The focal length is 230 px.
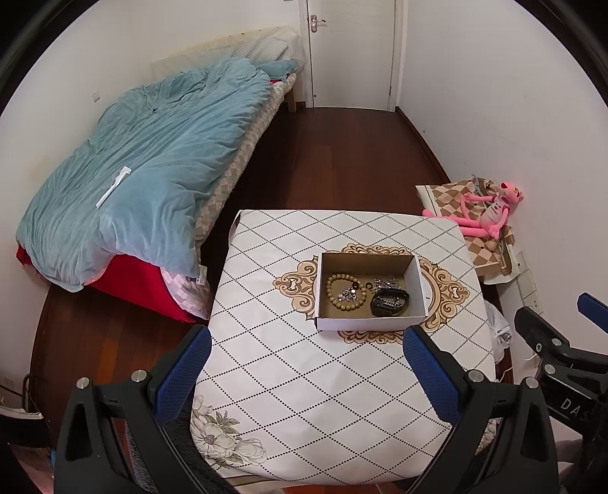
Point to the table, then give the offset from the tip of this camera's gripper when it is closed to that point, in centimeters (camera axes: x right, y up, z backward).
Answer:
(289, 380), offset (-2.7, -16.8, -21.8)

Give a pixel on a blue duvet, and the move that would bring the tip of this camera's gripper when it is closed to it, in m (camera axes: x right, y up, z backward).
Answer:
(152, 167), offset (-0.374, 0.255, -0.318)

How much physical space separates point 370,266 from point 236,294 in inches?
10.41

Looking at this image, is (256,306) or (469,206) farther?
(469,206)

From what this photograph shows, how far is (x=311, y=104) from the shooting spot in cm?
203.0

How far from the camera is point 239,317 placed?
416mm

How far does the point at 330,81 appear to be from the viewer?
5.873 ft

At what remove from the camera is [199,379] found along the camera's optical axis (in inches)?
13.67

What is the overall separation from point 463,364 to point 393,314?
18.1 cm

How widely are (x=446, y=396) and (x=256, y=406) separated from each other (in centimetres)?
34.9

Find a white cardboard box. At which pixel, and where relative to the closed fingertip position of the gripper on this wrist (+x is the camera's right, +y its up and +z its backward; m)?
[419,283], offset (0.192, -0.009, -0.230)

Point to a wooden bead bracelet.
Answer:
(344, 287)

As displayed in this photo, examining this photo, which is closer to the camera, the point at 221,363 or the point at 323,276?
the point at 221,363

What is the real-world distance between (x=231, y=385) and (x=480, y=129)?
1369 mm

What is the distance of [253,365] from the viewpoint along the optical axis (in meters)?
0.364

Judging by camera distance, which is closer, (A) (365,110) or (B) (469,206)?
(B) (469,206)

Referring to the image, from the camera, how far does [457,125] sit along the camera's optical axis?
0.974 metres

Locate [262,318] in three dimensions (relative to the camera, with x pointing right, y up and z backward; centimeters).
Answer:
(-8.0, -11.1, -41.3)

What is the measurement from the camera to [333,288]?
43.8 cm

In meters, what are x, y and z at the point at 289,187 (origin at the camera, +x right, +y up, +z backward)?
(-0.093, 0.407, -1.304)

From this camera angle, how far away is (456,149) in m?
1.044

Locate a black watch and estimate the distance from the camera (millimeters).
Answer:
(390, 302), 411 millimeters
